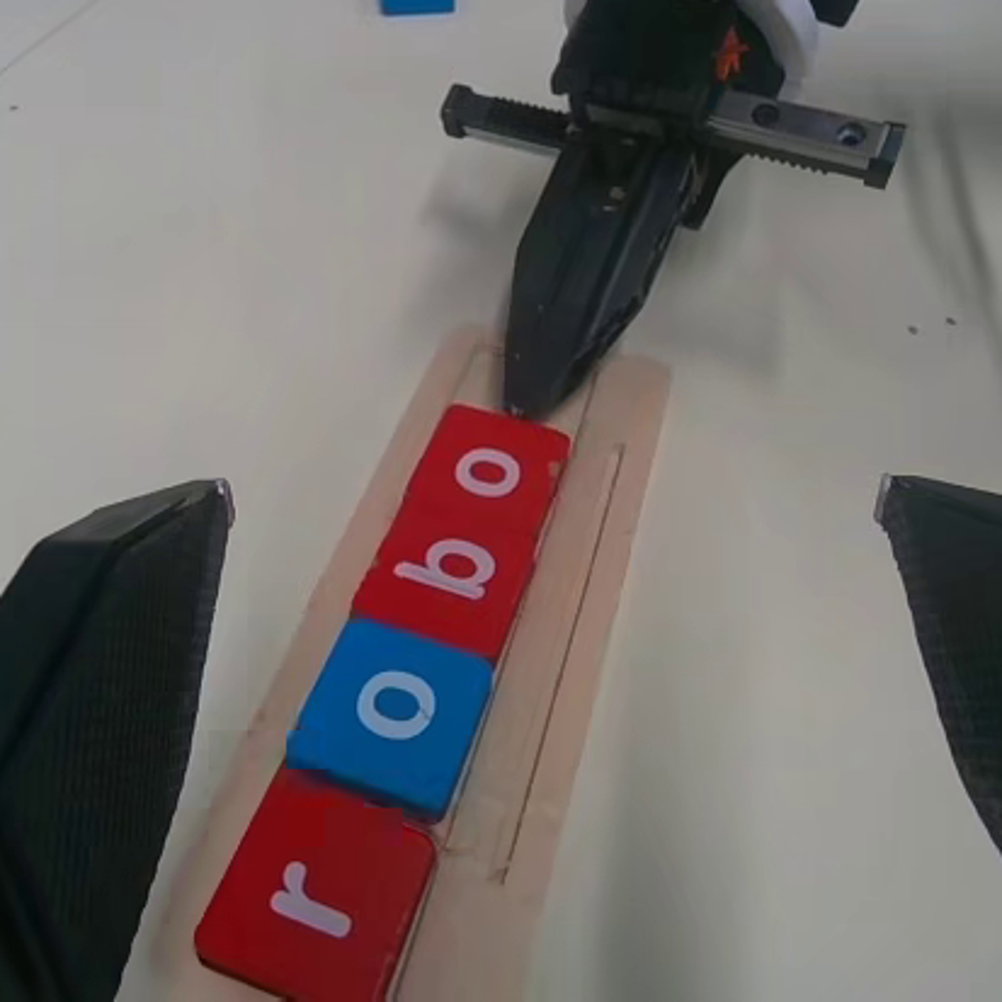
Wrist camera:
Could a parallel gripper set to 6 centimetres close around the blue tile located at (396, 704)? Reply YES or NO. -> YES
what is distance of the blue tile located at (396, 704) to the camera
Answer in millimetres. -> 181 millimetres
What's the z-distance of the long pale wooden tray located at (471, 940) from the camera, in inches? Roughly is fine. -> 6 inches
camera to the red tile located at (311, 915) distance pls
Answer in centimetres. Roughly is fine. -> 16 centimetres
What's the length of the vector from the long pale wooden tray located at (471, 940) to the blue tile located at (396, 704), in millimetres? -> 43 millimetres
